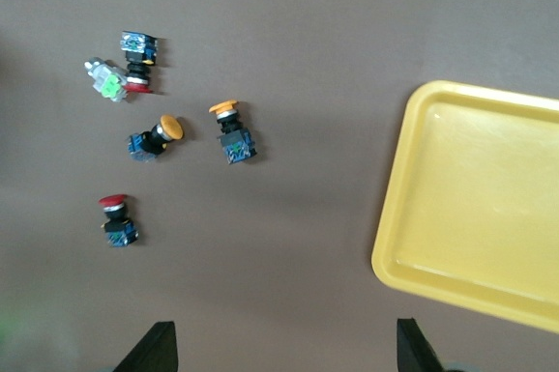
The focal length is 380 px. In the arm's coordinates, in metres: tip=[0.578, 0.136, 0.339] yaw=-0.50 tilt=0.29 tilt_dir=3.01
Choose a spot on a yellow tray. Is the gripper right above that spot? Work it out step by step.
Yellow tray: pixel (406, 246)
Going straight down, the gripper lands at: (371, 180)
Gap right in the picture ≈ 0.050 m
Gap up in the picture ≈ -0.089 m
Picture right, in the arm's axes = (cos(yaw), sin(yaw)) = (cos(-0.50), sin(-0.50)) = (0.878, -0.479)
Picture up, in the arm's axes = (-sin(yaw), cos(yaw)) = (0.479, 0.878)
Move = gap right × picture right + gap up × picture up = 0.050 × (0.878, -0.479) + (-0.089) × (0.479, 0.878) = (0.001, -0.102) m
Target = tip + move = (0.578, 0.136) + (0.001, -0.102) = (0.579, 0.034) m
Length of the move = √(0.001² + (-0.102)²) = 0.102 m
Lined up (within 0.02 m)? 0.102 ≥ 0.02, so no
